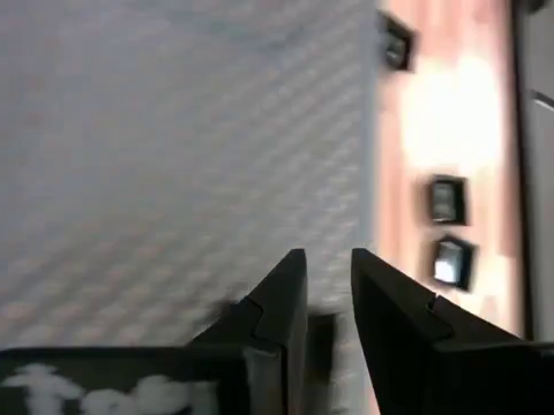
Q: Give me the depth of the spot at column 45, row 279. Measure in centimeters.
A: Approx. 28.3 cm.
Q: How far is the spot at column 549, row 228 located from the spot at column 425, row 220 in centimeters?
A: Approx. 202.9 cm.
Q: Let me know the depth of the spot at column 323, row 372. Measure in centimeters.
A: Approx. 37.5 cm.
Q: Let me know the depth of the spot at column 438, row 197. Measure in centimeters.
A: Approx. 46.5 cm.
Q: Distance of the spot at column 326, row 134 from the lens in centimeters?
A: Approx. 40.7 cm.
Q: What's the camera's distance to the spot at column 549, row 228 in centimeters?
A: Approx. 197.8 cm.
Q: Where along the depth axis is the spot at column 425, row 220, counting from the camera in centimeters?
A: Approx. 45.5 cm.
